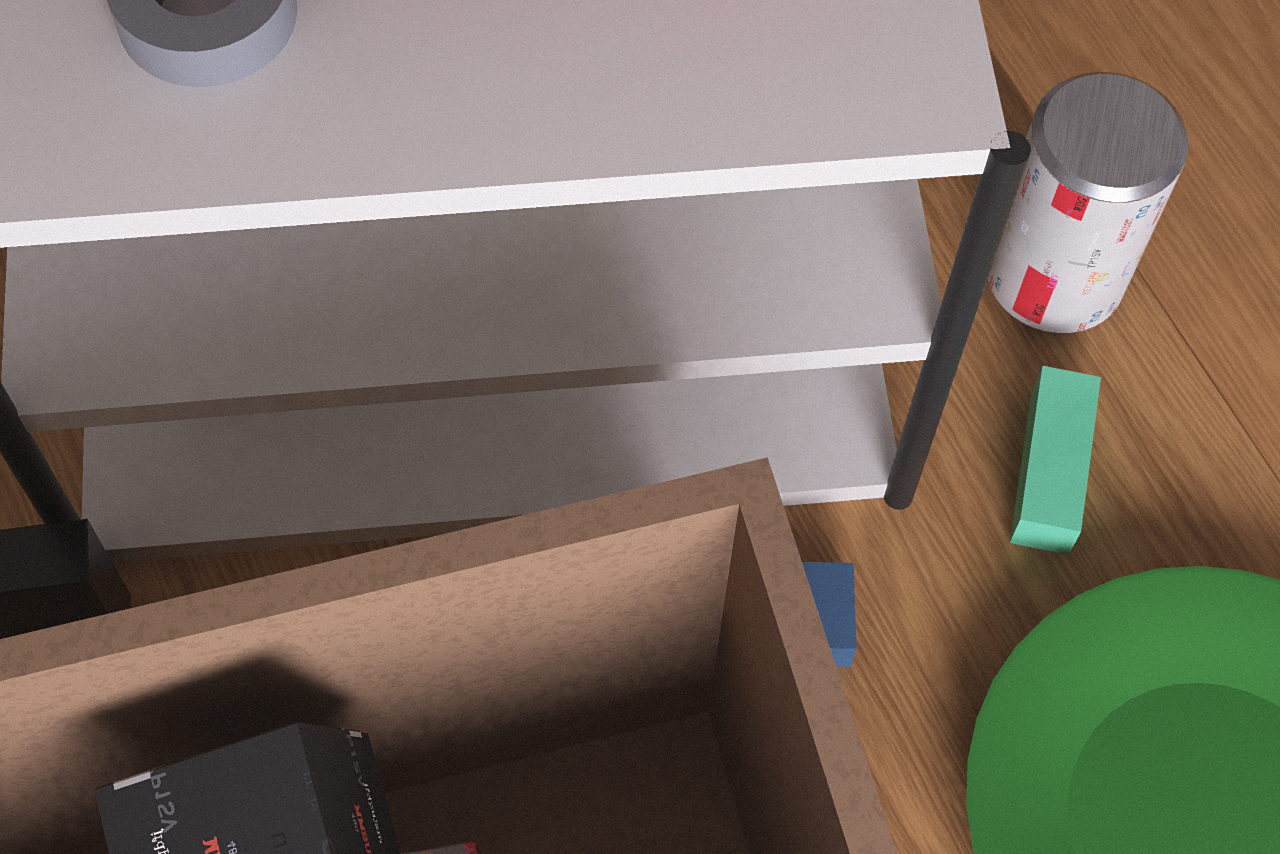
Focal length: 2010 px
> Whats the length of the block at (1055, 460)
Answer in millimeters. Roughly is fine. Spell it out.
Eighty-two millimetres
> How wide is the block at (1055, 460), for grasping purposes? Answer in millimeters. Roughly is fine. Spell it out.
Thirty millimetres
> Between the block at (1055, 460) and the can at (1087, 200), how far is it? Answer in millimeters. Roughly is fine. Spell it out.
One hundred eighteen millimetres
